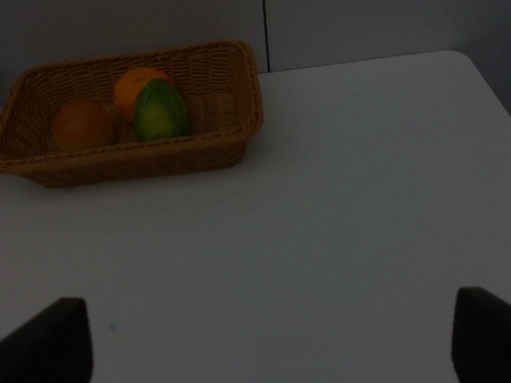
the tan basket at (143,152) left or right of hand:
Left.
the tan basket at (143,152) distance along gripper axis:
37 centimeters.
